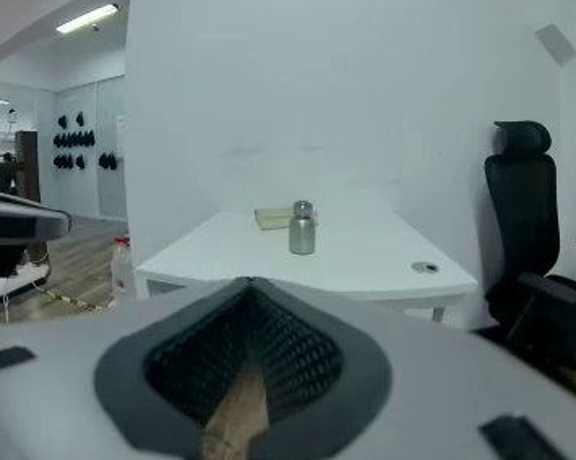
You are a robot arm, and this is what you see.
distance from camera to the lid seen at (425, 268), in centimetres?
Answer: Looks like 61.4 cm.
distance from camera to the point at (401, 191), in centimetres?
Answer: Looks like 106.5 cm.
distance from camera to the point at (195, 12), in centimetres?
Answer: Looks like 86.2 cm.
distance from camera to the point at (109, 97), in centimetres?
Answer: Looks like 284.7 cm.
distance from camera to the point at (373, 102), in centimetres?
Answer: Looks like 96.1 cm.
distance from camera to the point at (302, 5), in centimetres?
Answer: Looks like 83.8 cm.
